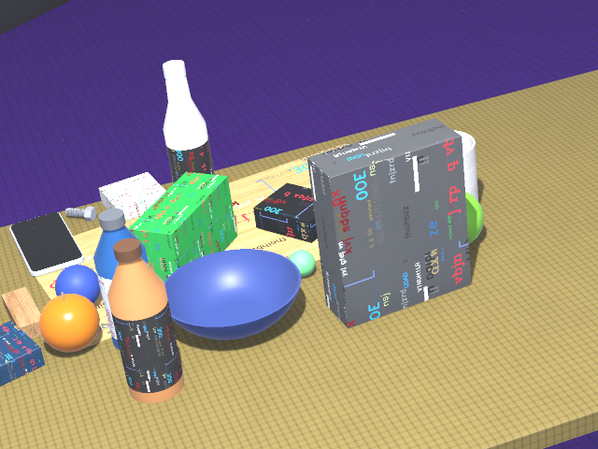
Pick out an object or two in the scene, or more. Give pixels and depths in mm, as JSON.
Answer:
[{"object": "bottle", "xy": [184, 126], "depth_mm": 1778}, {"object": "box", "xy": [391, 221], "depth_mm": 1531}]

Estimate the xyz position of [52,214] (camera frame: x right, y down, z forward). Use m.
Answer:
(-0.362, -0.014, 1.903)

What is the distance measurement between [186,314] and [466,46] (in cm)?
286.2

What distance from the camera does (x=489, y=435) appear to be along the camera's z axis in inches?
53.89

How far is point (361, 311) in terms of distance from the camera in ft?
5.147

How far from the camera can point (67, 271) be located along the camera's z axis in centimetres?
165.6

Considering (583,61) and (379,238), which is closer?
(379,238)

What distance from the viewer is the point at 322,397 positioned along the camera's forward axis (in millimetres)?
1461

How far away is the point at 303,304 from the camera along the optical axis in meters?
1.631

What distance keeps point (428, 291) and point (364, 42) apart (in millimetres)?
2923

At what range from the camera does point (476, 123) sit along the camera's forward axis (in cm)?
202.0

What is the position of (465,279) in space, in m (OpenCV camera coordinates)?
(0.208, 0.068, 1.616)

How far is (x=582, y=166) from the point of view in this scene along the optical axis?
6.095 ft

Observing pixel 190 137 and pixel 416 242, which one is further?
pixel 190 137

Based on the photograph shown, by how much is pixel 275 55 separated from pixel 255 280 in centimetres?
284.5

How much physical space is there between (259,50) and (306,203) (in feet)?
9.059

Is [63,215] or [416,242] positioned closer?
[416,242]

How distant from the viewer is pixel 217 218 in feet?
5.701
